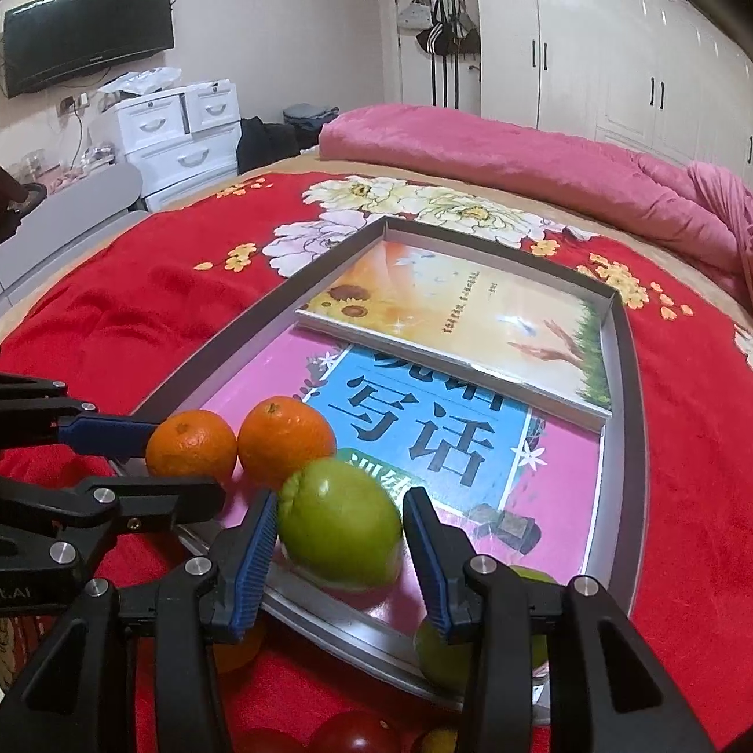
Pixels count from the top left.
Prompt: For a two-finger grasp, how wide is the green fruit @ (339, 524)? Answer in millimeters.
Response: Approximately 40 mm.

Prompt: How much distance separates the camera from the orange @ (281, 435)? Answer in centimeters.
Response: Approximately 13.1 cm.

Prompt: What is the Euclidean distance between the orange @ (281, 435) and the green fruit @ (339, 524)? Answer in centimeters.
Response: Approximately 4.4 cm.

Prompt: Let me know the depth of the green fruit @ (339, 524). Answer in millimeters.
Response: Approximately 102 mm.

